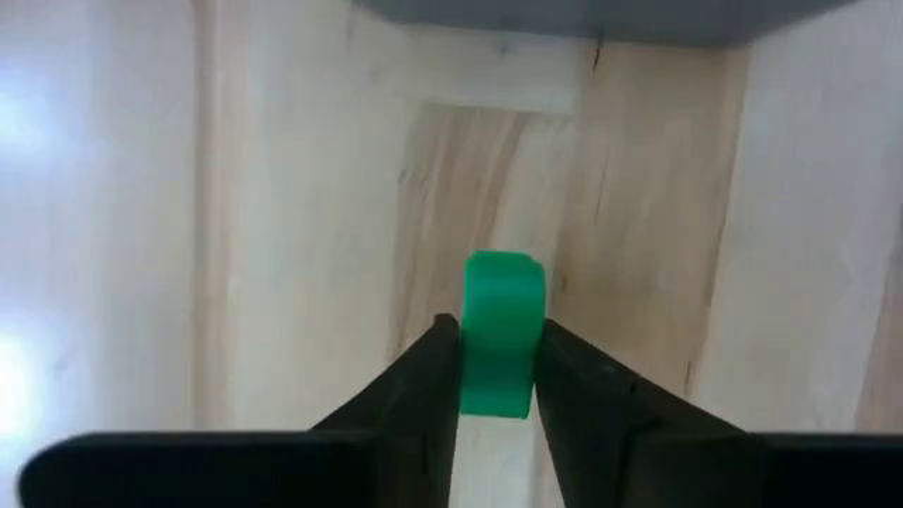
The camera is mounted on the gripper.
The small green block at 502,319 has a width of 17 millimeters.
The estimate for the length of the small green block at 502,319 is 36 millimeters.
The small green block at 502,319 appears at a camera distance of 98 millimeters.
